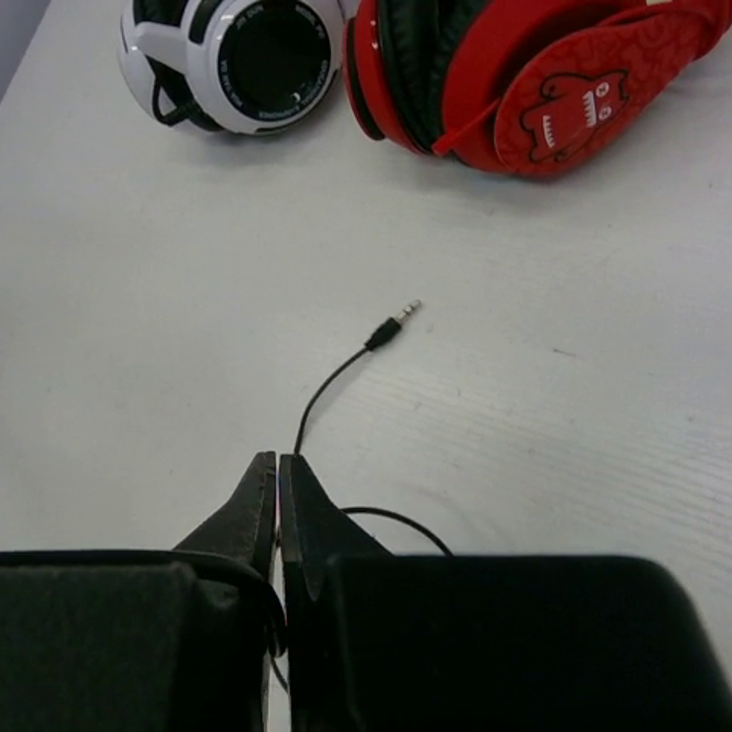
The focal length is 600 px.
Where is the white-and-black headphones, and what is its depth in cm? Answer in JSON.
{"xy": [247, 67], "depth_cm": 33.0}
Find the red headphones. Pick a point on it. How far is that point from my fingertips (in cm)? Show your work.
Where the fingertips would meet: at (275, 464), depth ≈ 14.9 cm
Red headphones: at (511, 84), depth ≈ 21.7 cm
Forward = object depth - fingertip depth = 21.7 - 14.9 = 6.8 cm
Right of the fingertips ≈ 8.5 cm
Down from the fingertips ≈ -12.8 cm
Distance = sqrt(forward^2 + right^2 + down^2) = sqrt(6.8^2 + 8.5^2 + (-12.8)^2) = 16.8 cm
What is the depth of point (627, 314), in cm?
23.6
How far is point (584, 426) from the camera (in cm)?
23.3
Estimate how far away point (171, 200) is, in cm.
43.8
